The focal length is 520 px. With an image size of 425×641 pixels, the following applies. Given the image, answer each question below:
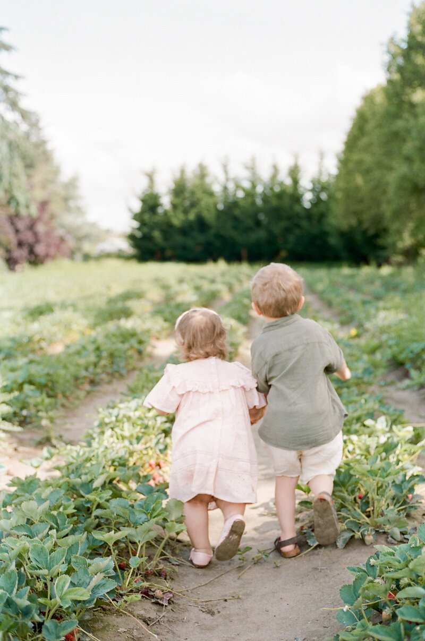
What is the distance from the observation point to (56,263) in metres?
35.4

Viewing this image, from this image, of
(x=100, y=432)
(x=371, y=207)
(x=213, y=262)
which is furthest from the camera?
(x=213, y=262)

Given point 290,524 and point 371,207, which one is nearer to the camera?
point 290,524

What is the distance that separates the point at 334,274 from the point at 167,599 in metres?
21.0

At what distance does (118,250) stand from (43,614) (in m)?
46.0

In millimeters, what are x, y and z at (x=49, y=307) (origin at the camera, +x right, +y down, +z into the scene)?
(-3759, -294, 11891)

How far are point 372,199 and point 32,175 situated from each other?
78.9 feet

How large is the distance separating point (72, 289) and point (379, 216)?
15.3 metres

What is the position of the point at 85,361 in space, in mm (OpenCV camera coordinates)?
(-1455, 476, 5914)

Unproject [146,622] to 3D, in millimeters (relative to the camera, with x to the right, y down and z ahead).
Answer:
(-262, 1195, 2037)

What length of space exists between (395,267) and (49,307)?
65.0 feet

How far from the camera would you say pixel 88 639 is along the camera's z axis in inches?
70.1

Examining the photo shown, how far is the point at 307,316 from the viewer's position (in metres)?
9.92

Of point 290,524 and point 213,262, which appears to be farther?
point 213,262

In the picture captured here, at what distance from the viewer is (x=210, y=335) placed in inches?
114

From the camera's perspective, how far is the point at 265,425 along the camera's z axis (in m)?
2.81

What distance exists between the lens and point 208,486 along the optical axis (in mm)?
2725

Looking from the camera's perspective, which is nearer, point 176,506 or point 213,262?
point 176,506

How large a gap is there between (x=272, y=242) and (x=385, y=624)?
37489 mm

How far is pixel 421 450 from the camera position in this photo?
3.09 metres

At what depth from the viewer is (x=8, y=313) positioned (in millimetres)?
11297

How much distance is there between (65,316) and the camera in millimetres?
8930

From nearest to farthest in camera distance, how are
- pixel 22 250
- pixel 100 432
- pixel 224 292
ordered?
1. pixel 100 432
2. pixel 224 292
3. pixel 22 250
